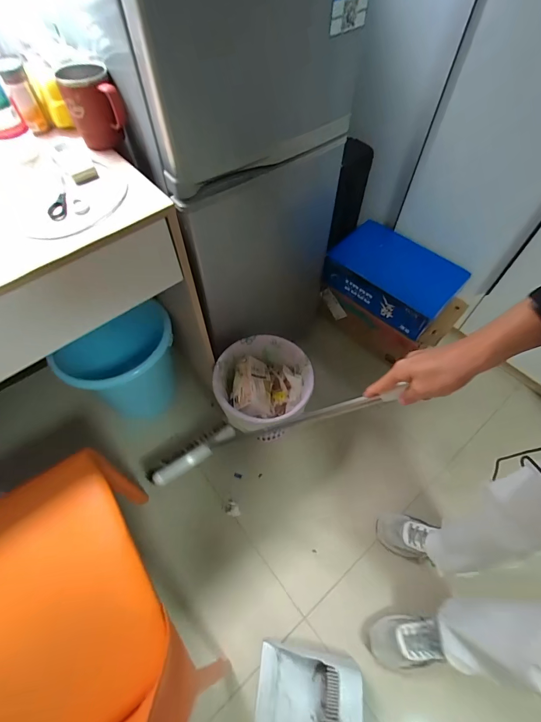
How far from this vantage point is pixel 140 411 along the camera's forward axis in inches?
45.17

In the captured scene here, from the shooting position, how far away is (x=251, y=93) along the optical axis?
31.05 inches

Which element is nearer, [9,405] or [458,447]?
[9,405]

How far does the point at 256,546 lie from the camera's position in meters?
0.970

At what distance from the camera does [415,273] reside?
1.232 metres

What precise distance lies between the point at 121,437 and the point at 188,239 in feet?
2.550

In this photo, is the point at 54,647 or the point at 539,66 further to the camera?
the point at 539,66

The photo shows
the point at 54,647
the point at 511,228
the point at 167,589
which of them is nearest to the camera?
the point at 54,647

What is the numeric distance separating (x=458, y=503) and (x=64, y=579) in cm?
105.3

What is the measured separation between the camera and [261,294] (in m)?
1.226

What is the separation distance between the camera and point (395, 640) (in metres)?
0.817

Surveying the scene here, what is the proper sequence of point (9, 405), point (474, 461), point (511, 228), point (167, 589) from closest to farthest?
point (167, 589) < point (9, 405) < point (474, 461) < point (511, 228)

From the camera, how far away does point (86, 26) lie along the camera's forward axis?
682 millimetres

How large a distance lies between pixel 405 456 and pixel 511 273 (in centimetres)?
65.0

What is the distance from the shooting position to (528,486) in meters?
0.576

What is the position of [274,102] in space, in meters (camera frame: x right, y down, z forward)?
(0.010, -0.639, 0.845)

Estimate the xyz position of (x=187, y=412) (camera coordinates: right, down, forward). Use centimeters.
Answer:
(-29.4, 18.1, 120.3)

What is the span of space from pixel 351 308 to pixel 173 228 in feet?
2.656

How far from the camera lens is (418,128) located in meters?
1.087

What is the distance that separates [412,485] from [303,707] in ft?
2.064

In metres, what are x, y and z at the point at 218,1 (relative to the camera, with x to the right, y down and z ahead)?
(-0.073, -0.503, 0.477)

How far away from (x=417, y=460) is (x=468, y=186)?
3.095ft

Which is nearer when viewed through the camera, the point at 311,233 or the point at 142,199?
the point at 142,199
